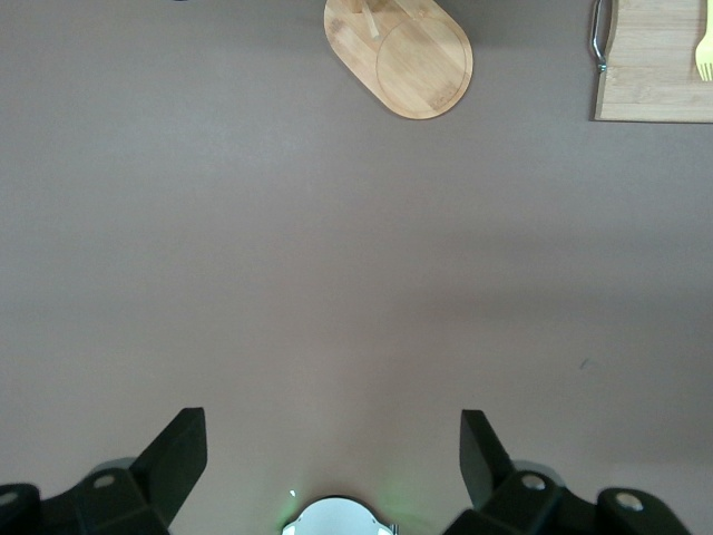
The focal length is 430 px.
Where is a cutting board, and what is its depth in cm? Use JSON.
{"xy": [404, 47], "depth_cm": 57.0}
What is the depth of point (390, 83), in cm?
58.1
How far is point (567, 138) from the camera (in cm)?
59.8
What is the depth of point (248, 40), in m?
0.58
